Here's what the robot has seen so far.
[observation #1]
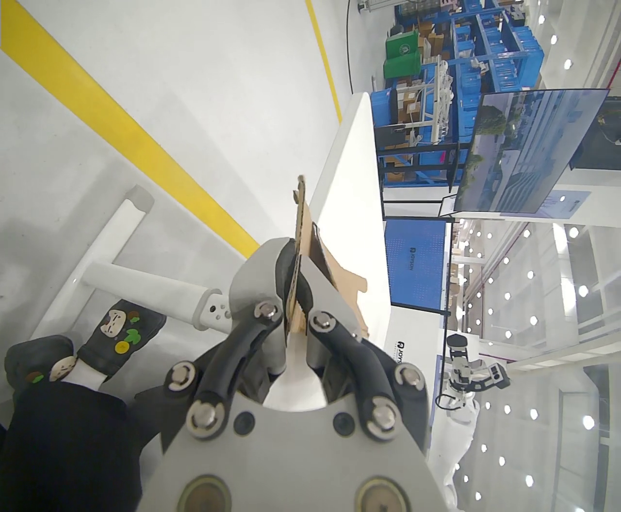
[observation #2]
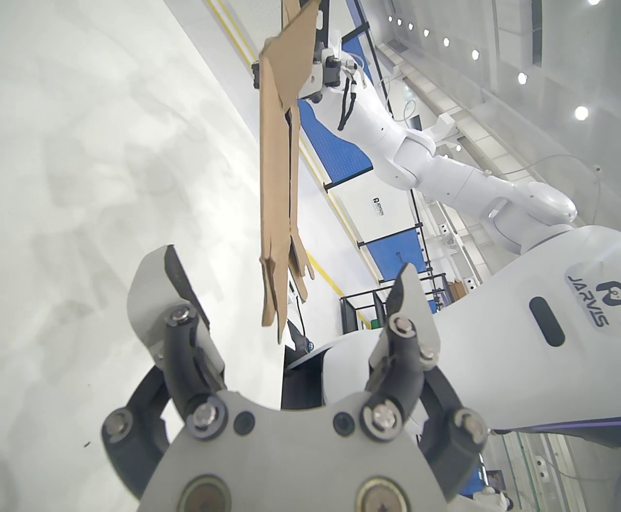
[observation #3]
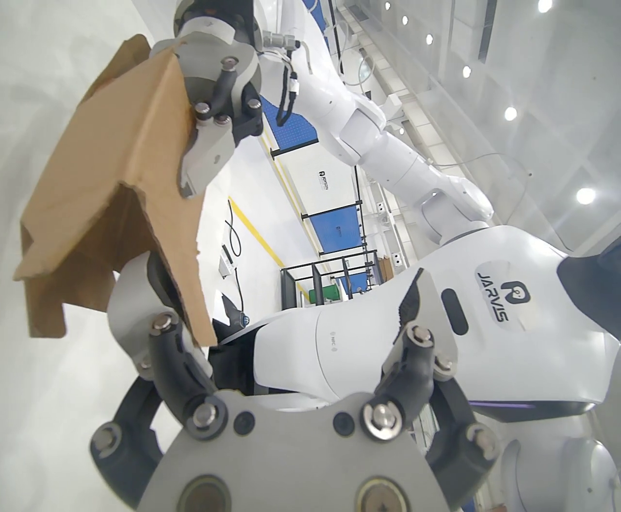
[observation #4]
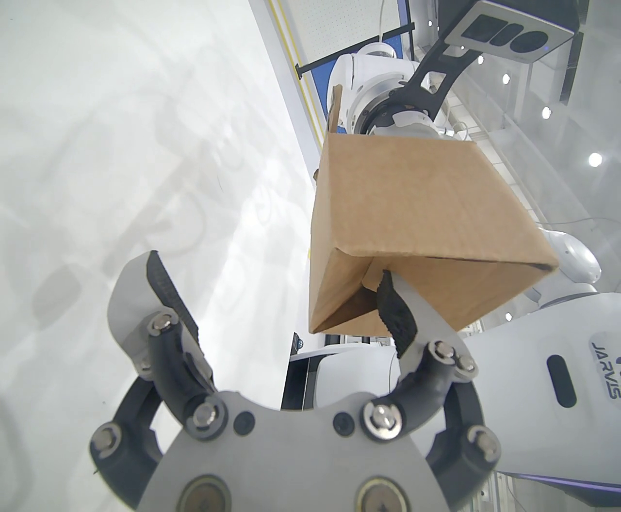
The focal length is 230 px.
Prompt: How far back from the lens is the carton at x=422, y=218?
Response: Looks like 0.08 meters.

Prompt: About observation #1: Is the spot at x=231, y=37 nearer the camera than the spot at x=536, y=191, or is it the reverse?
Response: The spot at x=231, y=37 is closer to the camera.

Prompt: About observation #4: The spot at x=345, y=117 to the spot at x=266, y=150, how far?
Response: About 0.20 meters, straight-line.

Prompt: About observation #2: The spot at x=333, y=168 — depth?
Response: The spot at x=333, y=168 sits about 3.26 meters away.

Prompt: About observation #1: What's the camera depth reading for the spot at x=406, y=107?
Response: I'd say 3.01 meters.

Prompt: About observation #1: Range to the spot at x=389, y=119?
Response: 2.71 meters, roughly.

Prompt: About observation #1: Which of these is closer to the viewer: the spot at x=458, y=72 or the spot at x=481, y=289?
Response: It's the spot at x=458, y=72.

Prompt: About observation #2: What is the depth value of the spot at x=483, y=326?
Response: Maybe 0.36 meters.

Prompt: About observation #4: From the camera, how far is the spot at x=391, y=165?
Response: The depth is 0.10 meters.

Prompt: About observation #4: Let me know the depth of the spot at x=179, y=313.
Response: About 0.09 meters.

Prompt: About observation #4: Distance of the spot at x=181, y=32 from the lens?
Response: I'd estimate 0.24 meters.

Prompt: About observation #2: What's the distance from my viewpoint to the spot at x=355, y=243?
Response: It's 4.05 meters away.

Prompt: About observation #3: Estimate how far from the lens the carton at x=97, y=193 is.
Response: The depth is 0.08 meters.

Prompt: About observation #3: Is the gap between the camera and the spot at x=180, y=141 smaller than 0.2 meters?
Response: yes

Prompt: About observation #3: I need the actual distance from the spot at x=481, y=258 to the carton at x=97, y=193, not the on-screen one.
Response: Close to 0.43 meters.

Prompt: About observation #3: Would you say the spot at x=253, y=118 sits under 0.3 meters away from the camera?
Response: yes

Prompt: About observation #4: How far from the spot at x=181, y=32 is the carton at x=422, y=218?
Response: I get 0.33 meters.

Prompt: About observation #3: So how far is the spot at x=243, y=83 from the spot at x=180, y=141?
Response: Looks like 0.06 meters.

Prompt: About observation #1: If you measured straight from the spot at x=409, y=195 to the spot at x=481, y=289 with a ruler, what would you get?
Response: ~3.28 meters

